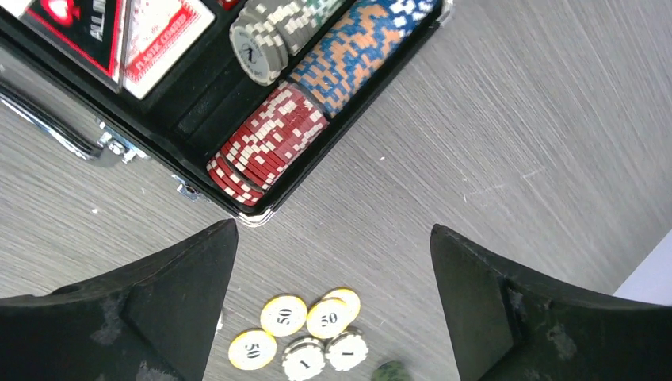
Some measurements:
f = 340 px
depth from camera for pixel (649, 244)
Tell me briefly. Approximately 43 cm.
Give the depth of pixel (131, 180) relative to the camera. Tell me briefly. Roughly 23 cm from the viewpoint.
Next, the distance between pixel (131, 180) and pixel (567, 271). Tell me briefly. Straight line: 45 cm.
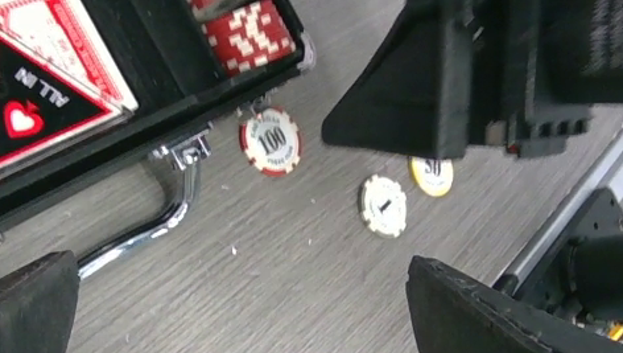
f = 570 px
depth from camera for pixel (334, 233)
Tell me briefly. Approximately 33 cm.
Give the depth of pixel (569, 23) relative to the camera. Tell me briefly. Roughly 22 cm from the viewpoint.
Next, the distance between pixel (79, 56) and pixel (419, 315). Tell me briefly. Straight line: 18 cm.
